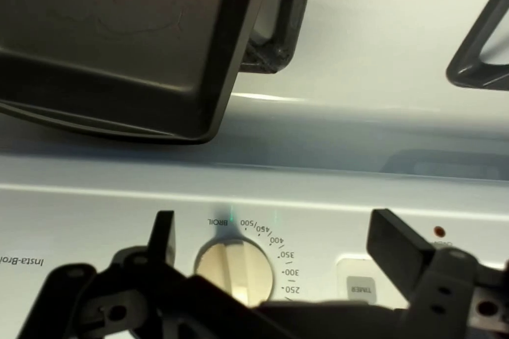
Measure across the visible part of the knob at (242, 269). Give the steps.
Physical size ≈ 5.2 cm
Opposite edges: (204, 245), (272, 288)
Size in the image = √((272 - 204)² + (288 - 245)²) = 80 px
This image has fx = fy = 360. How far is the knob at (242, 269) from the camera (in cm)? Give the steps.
Distance = focal length · physical size / size in the image = 360 · 5.2 / 80 = 23.4 cm
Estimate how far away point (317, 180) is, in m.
0.265
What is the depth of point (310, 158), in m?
0.362
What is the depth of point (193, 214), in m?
0.252
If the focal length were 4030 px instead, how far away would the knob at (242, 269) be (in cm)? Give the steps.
Distance = focal length · physical size / size in the image = 4030 · 5.2 / 80 = 261.9 cm
